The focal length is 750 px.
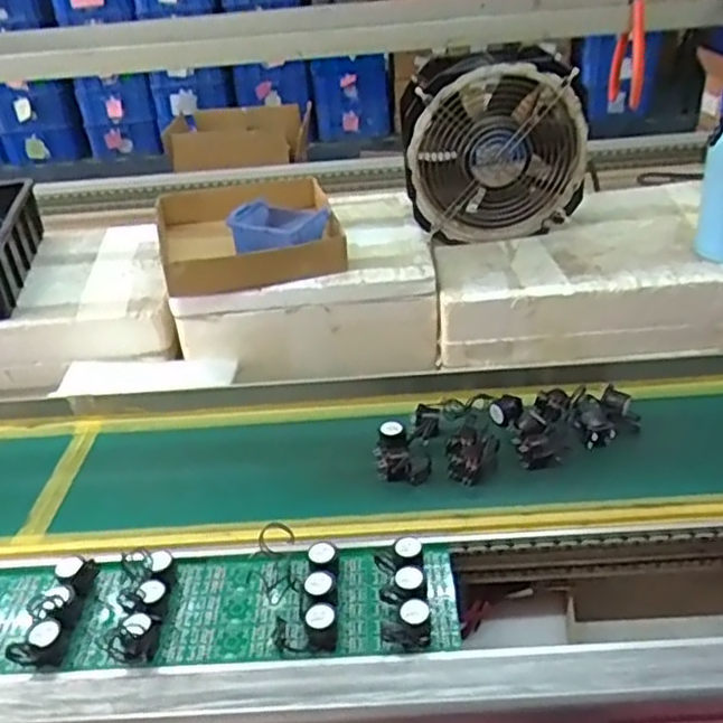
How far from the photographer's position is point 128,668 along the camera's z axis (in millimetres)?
537

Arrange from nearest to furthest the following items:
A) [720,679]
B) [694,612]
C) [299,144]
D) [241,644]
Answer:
[720,679]
[241,644]
[694,612]
[299,144]

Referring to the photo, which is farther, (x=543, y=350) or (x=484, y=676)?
(x=543, y=350)

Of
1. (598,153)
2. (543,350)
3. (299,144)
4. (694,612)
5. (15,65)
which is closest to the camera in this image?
(694,612)

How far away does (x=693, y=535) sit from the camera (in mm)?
609

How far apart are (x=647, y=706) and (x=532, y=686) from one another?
0.076 metres

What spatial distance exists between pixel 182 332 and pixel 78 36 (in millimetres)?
344

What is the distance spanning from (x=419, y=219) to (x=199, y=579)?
1.720 feet

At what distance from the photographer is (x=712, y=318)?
831 mm

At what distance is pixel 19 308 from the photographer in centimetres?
91.3

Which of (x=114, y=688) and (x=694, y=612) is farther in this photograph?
(x=694, y=612)

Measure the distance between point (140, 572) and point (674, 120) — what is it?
184.5 cm

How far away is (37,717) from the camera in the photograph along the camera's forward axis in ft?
1.667

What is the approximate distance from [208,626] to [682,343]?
0.605 meters

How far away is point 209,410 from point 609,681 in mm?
464

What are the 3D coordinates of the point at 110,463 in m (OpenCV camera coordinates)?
(-0.251, 0.102, 0.746)

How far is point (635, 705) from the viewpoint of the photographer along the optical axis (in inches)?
19.49

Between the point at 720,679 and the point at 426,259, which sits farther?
the point at 426,259

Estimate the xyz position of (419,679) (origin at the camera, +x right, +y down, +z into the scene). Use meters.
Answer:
(0.039, 0.218, 0.511)

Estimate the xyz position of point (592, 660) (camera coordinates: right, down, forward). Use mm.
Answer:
(158, 205, 512)

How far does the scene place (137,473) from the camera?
0.742 meters

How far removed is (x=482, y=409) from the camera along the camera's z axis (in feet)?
2.447

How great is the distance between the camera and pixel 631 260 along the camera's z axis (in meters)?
0.852
